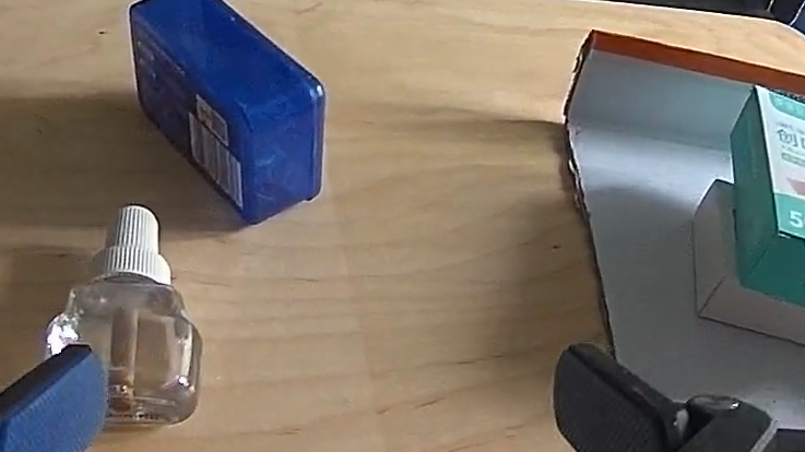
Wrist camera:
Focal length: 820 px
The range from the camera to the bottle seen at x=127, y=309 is 24.4 centimeters.
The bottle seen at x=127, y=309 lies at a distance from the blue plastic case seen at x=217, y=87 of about 8.4 centimeters.
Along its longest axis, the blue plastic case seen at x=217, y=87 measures 10.1 centimeters.
